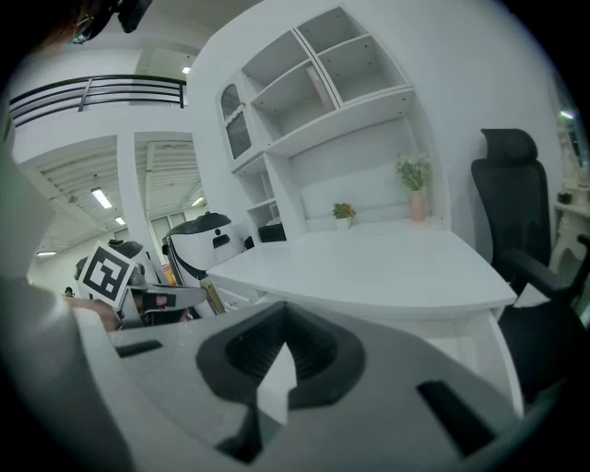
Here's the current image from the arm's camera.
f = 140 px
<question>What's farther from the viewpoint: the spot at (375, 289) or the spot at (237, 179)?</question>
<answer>The spot at (237, 179)</answer>
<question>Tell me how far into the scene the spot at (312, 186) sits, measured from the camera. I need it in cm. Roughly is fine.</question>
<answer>~82 cm</answer>
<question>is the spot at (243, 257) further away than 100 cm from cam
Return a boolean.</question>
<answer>False</answer>
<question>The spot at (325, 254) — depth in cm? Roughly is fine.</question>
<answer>~47 cm</answer>
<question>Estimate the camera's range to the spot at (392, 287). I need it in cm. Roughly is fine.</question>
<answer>~23 cm</answer>
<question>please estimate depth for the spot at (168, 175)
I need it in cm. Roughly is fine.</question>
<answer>~236 cm</answer>
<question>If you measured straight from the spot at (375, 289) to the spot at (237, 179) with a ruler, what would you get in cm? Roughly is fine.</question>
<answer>~89 cm</answer>
